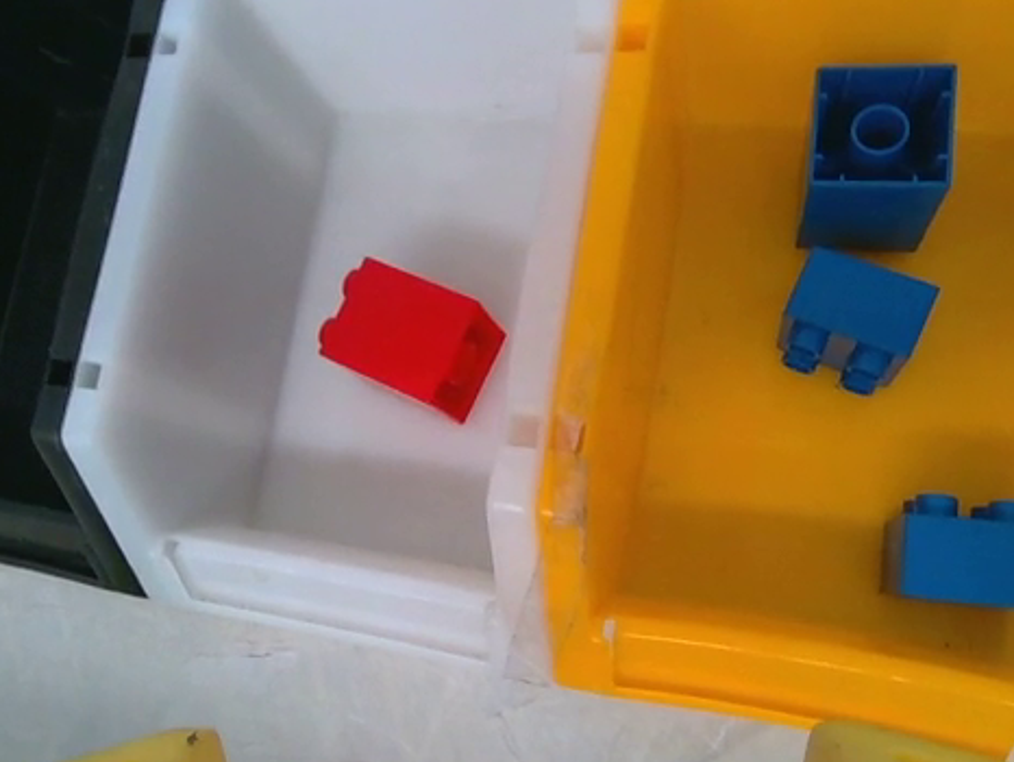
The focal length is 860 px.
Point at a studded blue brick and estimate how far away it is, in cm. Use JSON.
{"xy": [880, 175], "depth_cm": 20.7}
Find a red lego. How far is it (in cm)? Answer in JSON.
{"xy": [405, 332], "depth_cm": 24.0}
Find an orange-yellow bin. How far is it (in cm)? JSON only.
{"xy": [723, 488], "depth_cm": 23.8}
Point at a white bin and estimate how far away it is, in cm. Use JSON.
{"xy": [371, 88], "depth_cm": 27.2}
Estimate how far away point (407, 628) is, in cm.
22.1
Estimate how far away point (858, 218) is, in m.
0.216
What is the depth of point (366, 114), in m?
0.288
